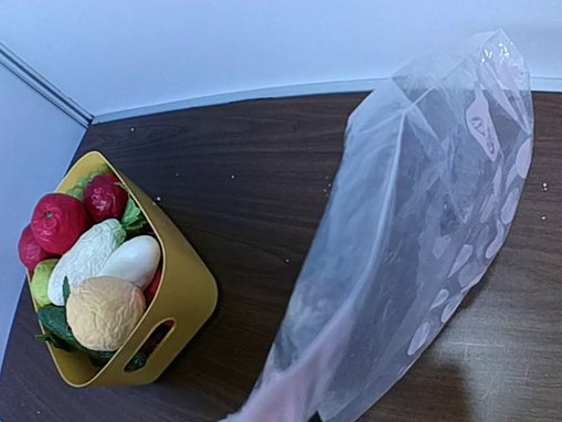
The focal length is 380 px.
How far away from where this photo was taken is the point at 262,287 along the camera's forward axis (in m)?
0.419

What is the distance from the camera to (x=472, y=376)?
0.286 metres

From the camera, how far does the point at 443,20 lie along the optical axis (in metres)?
0.359

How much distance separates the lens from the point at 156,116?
0.667 metres

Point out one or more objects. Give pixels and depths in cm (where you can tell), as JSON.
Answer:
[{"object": "food", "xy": [96, 266]}, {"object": "yellow tub", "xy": [182, 283], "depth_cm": 36.2}]

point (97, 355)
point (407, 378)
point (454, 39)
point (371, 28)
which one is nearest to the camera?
point (407, 378)

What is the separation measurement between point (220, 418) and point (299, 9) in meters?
0.486

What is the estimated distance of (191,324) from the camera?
0.397m

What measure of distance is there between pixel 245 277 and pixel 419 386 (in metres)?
0.229

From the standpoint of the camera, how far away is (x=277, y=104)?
0.533m

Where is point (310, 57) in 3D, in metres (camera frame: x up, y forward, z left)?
(0.210, 0.485, -0.040)

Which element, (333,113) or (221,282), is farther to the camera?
(333,113)

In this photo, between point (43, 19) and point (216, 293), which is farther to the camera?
point (43, 19)

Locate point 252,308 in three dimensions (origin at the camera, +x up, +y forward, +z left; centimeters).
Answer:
(-11.0, 41.3, 3.3)

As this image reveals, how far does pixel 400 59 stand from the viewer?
434 mm

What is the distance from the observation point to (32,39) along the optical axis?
1.895 ft

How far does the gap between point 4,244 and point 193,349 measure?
0.558 meters

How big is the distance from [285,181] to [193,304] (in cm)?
18.7
